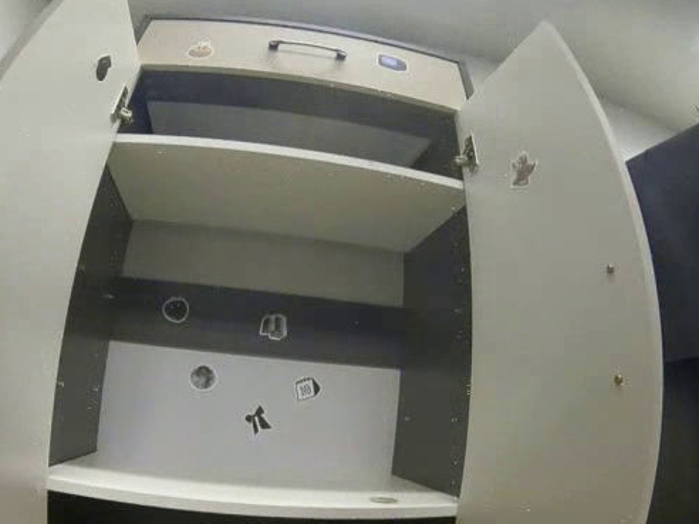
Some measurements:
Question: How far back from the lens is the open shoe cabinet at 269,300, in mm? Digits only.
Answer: 789

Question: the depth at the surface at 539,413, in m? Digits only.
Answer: 0.382

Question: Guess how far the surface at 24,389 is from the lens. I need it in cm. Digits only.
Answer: 32.4

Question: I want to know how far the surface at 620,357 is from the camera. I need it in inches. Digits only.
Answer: 11.8

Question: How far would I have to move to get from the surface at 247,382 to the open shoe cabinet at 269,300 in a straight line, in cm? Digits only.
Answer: 16.9

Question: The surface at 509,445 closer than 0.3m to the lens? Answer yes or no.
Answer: no

